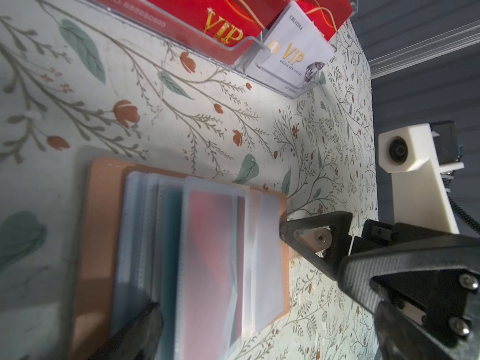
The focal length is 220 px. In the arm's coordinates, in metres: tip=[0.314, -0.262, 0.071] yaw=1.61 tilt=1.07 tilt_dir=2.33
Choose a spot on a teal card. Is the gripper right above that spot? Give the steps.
Teal card: at (171, 265)
Spot straight below the gripper: (211, 300)
Offset right in the image ≈ -0.022 m
Offset up in the image ≈ 0.020 m
Image right, in the arm's axes = (cos(yaw), sin(yaw)) = (cos(1.61), sin(1.61)) = (-0.039, 0.999)
Image up, in the arm's axes = (-sin(yaw), cos(yaw)) = (-0.999, -0.039)
Move = offset right * image right + offset up * image up = -0.022 * (-0.039, 0.999) + 0.020 * (-0.999, -0.039) = (-0.019, -0.023) m
Goal = tip + move = (0.314, -0.262) + (-0.019, -0.023) = (0.295, -0.285) m
Length of the move = sqrt((-0.019)^2 + (-0.023)^2) = 0.030 m
Lined up (within 0.02 m)? 0.030 >= 0.02, so no
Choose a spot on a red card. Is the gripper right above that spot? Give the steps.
Red card: at (208, 258)
Spot straight below the gripper: (211, 300)
Offset right in the image ≈ -0.003 m
Offset up in the image ≈ 0.020 m
Image right, in the arm's axes = (cos(yaw), sin(yaw)) = (cos(1.61), sin(1.61)) = (-0.039, 0.999)
Image up, in the arm's axes = (-sin(yaw), cos(yaw)) = (-0.999, -0.039)
Move = offset right * image right + offset up * image up = -0.003 * (-0.039, 0.999) + 0.020 * (-0.999, -0.039) = (-0.020, -0.004) m
Goal = tip + move = (0.314, -0.262) + (-0.020, -0.004) = (0.294, -0.266) m
Length of the move = sqrt((-0.020)^2 + (-0.004)^2) = 0.02040 m
Lined up (within 0.02 m)? 0.02040 >= 0.02, so no
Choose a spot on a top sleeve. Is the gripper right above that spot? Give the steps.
Top sleeve: at (262, 258)
Spot straight below the gripper: (211, 300)
Offset right in the image ≈ 0.058 m
Offset up in the image ≈ 0.013 m
Image right, in the arm's axes = (cos(yaw), sin(yaw)) = (cos(1.61), sin(1.61)) = (-0.039, 0.999)
Image up, in the arm's axes = (-sin(yaw), cos(yaw)) = (-0.999, -0.039)
Move = offset right * image right + offset up * image up = 0.058 * (-0.039, 0.999) + 0.013 * (-0.999, -0.039) = (-0.015, 0.057) m
Goal = tip + move = (0.314, -0.262) + (-0.015, 0.057) = (0.299, -0.205) m
Length of the move = sqrt((-0.015)^2 + 0.057^2) = 0.059 m
Lined up (within 0.02 m)? 0.059 >= 0.02, so no
